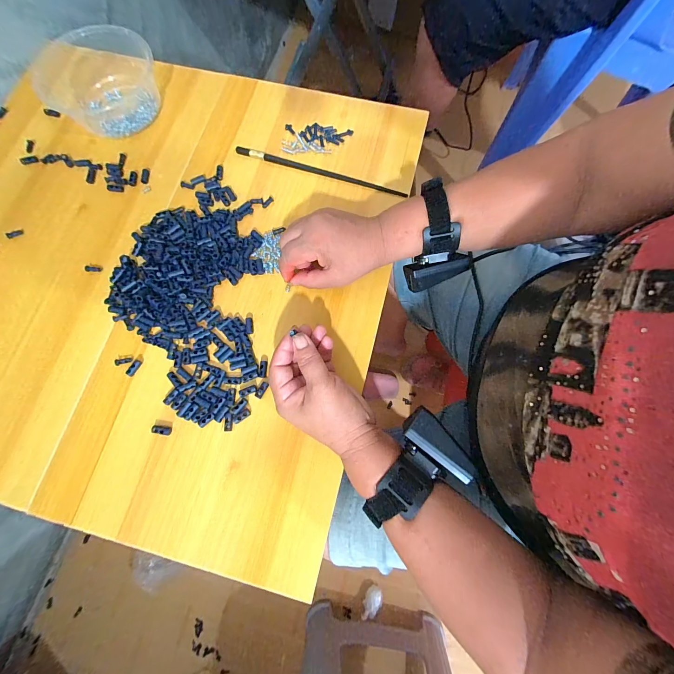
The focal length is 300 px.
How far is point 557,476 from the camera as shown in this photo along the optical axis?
0.19 m

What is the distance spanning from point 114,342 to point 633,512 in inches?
17.08

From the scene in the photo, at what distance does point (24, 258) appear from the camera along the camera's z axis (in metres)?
0.36

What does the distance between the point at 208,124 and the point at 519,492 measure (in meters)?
0.55

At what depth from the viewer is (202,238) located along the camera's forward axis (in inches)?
14.11

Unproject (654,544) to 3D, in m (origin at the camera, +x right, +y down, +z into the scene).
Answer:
(0.138, 0.090, 0.132)

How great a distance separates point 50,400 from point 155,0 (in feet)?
2.45

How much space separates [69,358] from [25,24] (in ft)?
1.52

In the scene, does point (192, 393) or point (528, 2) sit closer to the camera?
point (192, 393)

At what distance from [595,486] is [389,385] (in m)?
0.63

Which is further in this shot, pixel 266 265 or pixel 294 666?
pixel 294 666

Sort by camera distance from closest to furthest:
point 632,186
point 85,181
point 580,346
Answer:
point 580,346
point 632,186
point 85,181

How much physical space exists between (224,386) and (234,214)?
20.8cm

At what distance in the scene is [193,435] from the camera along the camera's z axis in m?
0.31

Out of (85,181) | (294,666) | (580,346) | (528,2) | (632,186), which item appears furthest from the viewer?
(294,666)

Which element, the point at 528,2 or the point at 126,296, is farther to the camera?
the point at 528,2

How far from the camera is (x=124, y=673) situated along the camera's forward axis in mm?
622

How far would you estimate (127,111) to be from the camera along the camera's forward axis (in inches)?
15.82

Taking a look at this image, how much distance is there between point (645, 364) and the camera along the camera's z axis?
0.507 ft

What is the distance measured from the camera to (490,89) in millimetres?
969

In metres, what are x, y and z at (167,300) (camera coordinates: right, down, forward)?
(-0.190, -0.041, 0.340)

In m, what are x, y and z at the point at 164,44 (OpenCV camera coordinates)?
(-0.349, -0.591, 0.613)

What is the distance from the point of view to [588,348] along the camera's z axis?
7.60 inches
